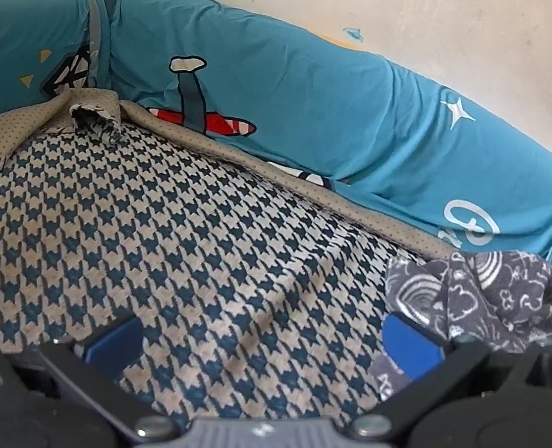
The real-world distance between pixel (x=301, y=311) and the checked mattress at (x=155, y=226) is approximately 13.7 cm.
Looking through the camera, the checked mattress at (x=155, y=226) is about 29.8 cm away.
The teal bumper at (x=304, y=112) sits 41.4 cm from the camera.
